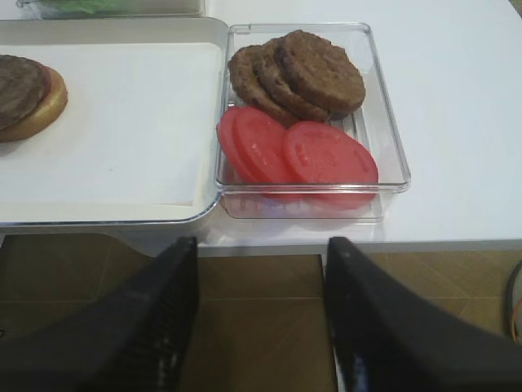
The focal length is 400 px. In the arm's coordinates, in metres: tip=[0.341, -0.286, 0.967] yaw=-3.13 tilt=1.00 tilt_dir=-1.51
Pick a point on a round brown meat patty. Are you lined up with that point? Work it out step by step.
Round brown meat patty: pixel (318, 69)
Where the gripper would land if lowered vertically: (278, 368)
Error right in the image ~ 0.040 m
Error up in the image ~ 0.227 m
Image right, in the arm's axes = (cos(yaw), sin(yaw)) = (cos(-3.13), sin(-3.13)) = (-1.000, -0.012)
Image up, in the arm's axes = (-sin(yaw), cos(yaw)) = (0.012, -1.000)
Move = error right * image right + error up * image up = 0.040 * (-1.000, -0.012) + 0.227 * (0.012, -1.000) = (-0.037, -0.227) m
Goal = tip + move = (0.341, -0.286) + (-0.037, -0.227) = (0.304, -0.513) m
Distance to move = sqrt((-0.037)**2 + (-0.227)**2) = 0.230 m
Lined up (within 0.02 m)? 0.230 >= 0.02, so no
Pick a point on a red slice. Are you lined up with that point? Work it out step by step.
Red slice: pixel (225, 134)
Where the gripper would land if lowered vertically: (278, 368)
Error right in the image ~ -0.032 m
Error up in the image ~ 0.139 m
Image right, in the arm's axes = (cos(yaw), sin(yaw)) = (cos(-3.13), sin(-3.13)) = (-1.000, -0.012)
Image up, in the arm's axes = (-sin(yaw), cos(yaw)) = (0.012, -1.000)
Move = error right * image right + error up * image up = -0.032 * (-1.000, -0.012) + 0.139 * (0.012, -1.000) = (0.034, -0.139) m
Goal = tip + move = (0.341, -0.286) + (0.034, -0.139) = (0.375, -0.425) m
Distance to move = sqrt(0.034**2 + (-0.139)**2) = 0.143 m
Lined up (within 0.02 m)? 0.143 >= 0.02, so no
